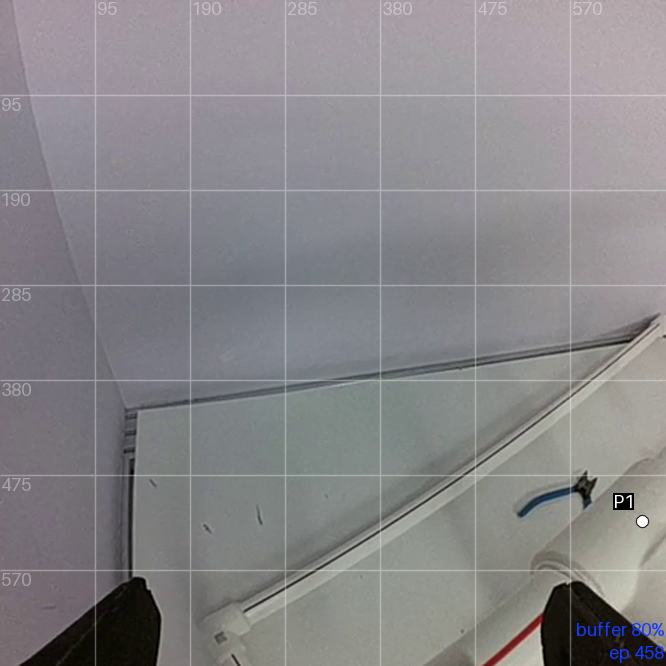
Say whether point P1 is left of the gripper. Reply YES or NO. NO
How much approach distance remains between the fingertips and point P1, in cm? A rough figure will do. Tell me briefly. Roughly 5 cm.
